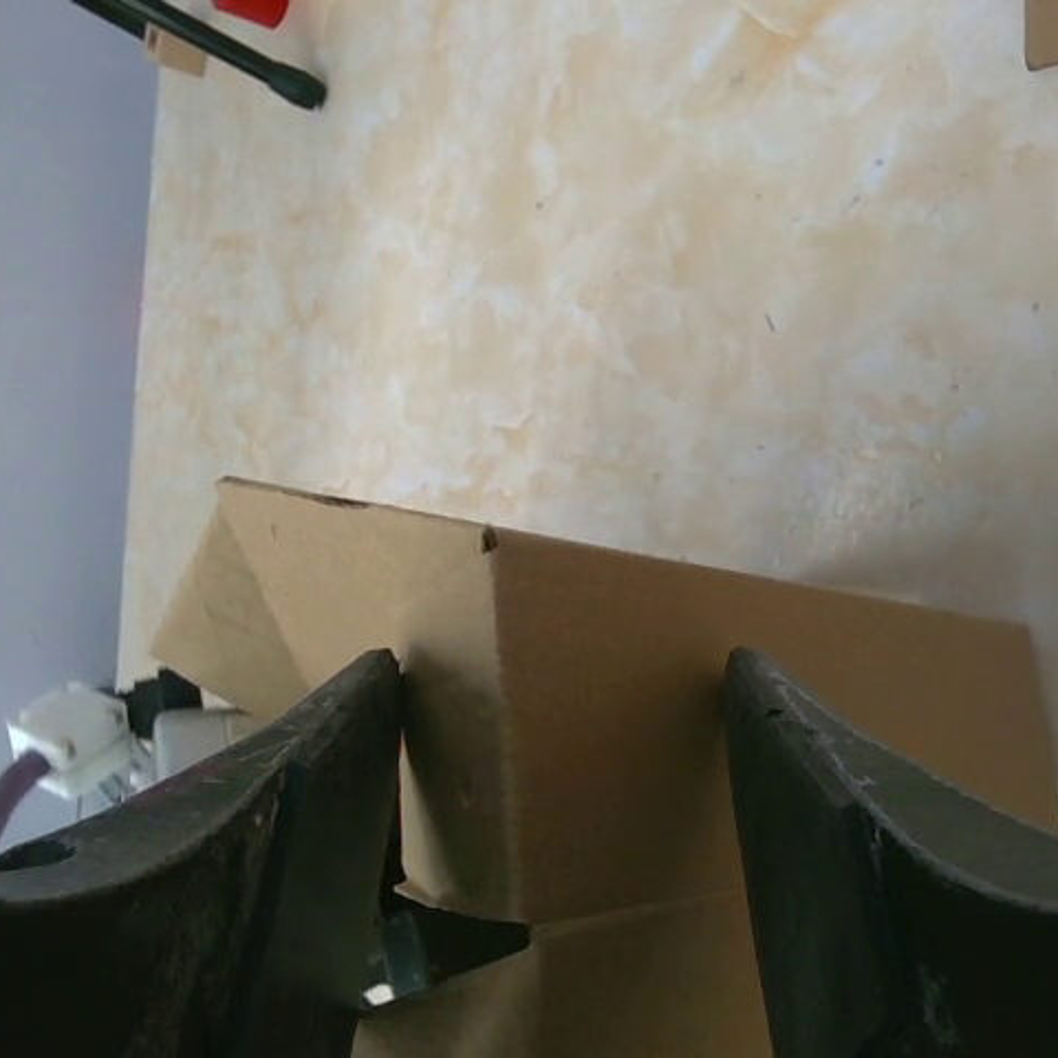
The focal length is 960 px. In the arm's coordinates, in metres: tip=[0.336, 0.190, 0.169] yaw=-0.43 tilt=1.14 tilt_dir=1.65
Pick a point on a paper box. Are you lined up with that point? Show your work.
Paper box: at (558, 640)
Spot straight below the gripper: (563, 667)
Offset right in the image: about 0.013 m
Offset up in the image: about 0.006 m
Image right, in the arm's axes = (cos(yaw), sin(yaw)) = (cos(-0.43), sin(-0.43)) = (0.909, -0.417)
Image up, in the arm's axes = (-sin(yaw), cos(yaw)) = (0.417, 0.909)
Move = offset right * image right + offset up * image up = 0.013 * (0.909, -0.417) + 0.006 * (0.417, 0.909) = (0.014, 0.000) m
Goal = tip + move = (0.336, 0.190) + (0.014, 0.000) = (0.350, 0.190) m
Length of the move = sqrt(0.014^2 + 0.000^2) = 0.014 m
Lined up (within 0.02 m)? 0.014 < 0.02, so yes
